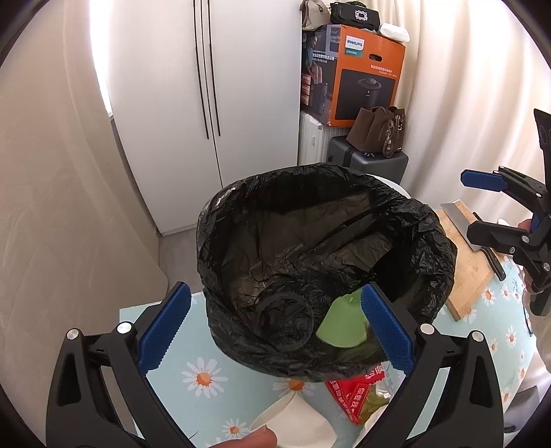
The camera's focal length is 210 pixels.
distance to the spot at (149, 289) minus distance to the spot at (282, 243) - 51.4 centimeters
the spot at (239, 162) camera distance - 120.3 centimeters
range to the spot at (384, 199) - 24.0 centimeters
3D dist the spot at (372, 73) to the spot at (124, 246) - 137.1 centimeters
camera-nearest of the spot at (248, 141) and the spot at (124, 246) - the spot at (124, 246)
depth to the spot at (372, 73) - 74.5 centimeters
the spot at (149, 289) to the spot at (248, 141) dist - 93.7 centimeters
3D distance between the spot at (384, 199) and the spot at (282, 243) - 17.1 centimeters
